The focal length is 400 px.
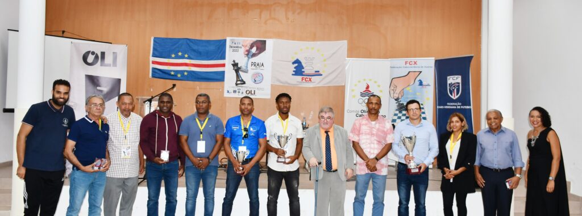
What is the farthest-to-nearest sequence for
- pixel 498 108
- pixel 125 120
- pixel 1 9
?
pixel 1 9 → pixel 498 108 → pixel 125 120

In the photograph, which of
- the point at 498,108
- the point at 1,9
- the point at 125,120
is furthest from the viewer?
the point at 1,9

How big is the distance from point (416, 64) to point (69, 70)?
6580 millimetres

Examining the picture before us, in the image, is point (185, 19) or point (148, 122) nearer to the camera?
point (148, 122)

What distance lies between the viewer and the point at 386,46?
8461mm

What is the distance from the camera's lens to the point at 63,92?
3.63 meters

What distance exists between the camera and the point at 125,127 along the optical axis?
3916 millimetres

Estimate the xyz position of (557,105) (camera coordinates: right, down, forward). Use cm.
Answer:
(420, -4, 623)

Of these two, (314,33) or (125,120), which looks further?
(314,33)

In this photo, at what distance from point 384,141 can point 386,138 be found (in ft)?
0.14

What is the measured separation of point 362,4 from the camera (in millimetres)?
8516

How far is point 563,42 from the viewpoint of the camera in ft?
20.1

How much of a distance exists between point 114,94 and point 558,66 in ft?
25.4

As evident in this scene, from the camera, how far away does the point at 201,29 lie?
333 inches

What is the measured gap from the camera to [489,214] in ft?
13.3

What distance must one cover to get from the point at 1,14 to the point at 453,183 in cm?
797

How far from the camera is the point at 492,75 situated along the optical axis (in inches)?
205

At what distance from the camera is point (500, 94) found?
514 centimetres

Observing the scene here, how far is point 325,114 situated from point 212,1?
543 cm

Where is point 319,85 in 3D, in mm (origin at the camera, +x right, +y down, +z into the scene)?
(595, -469, 8383)

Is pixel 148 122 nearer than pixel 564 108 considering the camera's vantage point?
Yes

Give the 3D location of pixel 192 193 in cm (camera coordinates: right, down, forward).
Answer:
(-101, 88, 409)

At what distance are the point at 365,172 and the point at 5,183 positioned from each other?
5.30 meters
